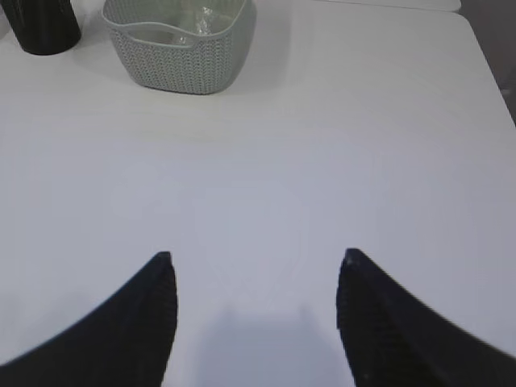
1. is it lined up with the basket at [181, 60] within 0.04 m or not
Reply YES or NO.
NO
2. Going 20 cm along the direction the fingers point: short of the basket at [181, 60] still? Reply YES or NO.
YES
